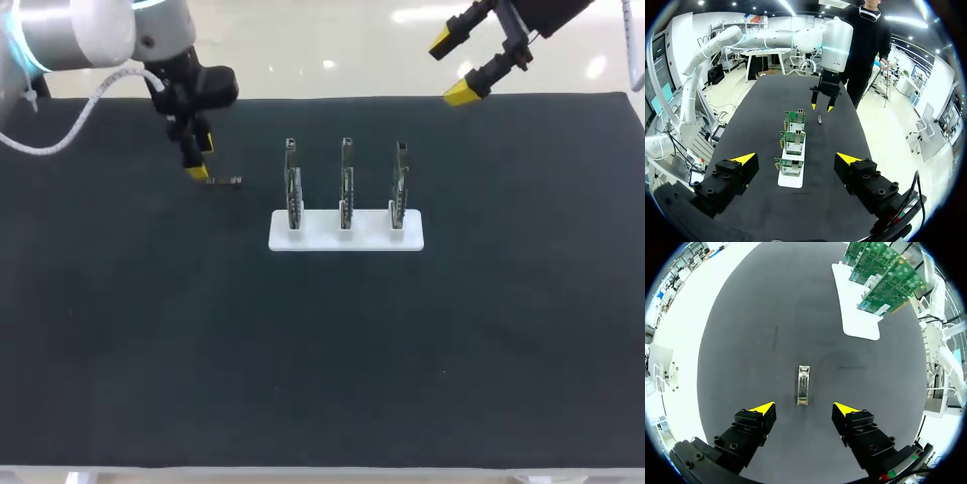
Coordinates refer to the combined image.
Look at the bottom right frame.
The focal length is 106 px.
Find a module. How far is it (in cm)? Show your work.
Pixel: (803, 385)
Opposite edges: (801, 404), (804, 365)
Apparent span = √((804 − 801)² + (404 − 365)²) = 39 px
Real span ≈ 5.7 cm
Distance = focal length × real span ÷ apparent span = 106 × 5.7 ÷ 39 = 15.5 cm
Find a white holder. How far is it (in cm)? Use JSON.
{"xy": [862, 322], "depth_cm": 16.7}
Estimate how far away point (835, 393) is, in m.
0.15
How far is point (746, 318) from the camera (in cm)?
15.6
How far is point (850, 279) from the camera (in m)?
0.14
